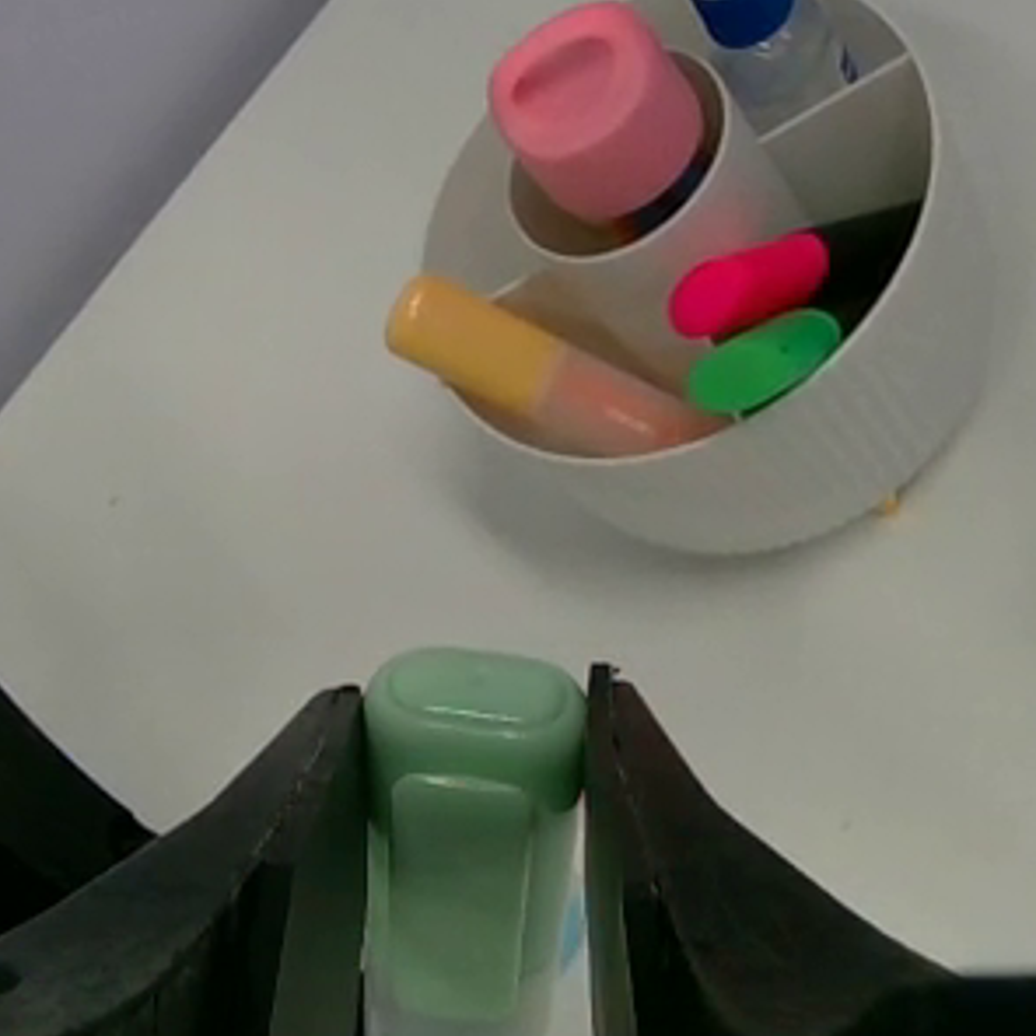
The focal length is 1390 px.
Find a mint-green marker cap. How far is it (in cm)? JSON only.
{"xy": [743, 372], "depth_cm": 30.6}
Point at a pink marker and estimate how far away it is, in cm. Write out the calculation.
Position in the image: (596, 106)
Edge pixels: (540, 30), (667, 214)
Apparent size = √((667 - 540)² + (214 - 30)²) = 224 px
Physical size ≈ 5.2 cm
Depth = focal length × physical size / apparent size = 1390 × 5.2 / 224 = 32.3 cm
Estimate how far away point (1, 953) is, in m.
0.080
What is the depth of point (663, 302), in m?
0.339
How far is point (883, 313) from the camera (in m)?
0.315
